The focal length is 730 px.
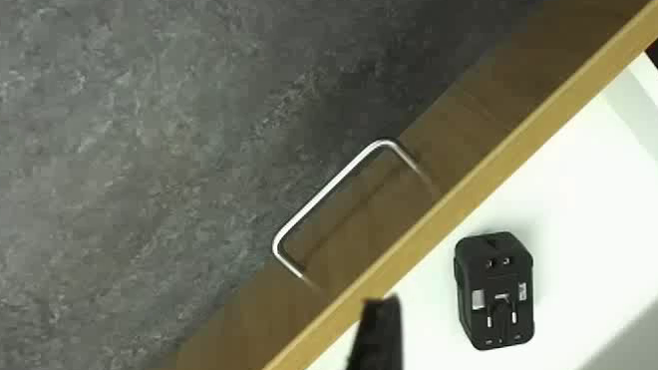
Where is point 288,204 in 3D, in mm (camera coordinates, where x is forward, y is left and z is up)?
(1265, 65, -35)

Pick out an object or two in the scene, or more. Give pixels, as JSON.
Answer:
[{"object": "handle", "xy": [328, 188]}, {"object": "black plug adapter", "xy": [496, 293]}]

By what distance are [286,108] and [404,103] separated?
0.193 m

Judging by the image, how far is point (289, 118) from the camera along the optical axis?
1.230 meters

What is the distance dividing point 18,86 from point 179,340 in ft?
1.558

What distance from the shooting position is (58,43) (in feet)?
3.868

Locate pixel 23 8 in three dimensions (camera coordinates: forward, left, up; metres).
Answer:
(1.164, 0.430, 0.251)

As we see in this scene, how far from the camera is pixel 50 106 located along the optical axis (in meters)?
1.201

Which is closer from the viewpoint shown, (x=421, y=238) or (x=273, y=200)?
(x=421, y=238)

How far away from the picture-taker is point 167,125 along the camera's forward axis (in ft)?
4.001

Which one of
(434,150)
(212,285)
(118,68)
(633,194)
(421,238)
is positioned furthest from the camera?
(212,285)

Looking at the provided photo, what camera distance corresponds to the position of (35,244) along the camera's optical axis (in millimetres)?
1252

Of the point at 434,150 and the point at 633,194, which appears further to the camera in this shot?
the point at 633,194

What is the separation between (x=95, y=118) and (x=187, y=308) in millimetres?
345

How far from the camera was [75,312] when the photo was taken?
128.7 centimetres

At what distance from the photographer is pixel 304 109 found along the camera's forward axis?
1228 mm

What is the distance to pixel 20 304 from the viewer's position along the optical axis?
4.193 feet

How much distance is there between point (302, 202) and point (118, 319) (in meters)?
0.366
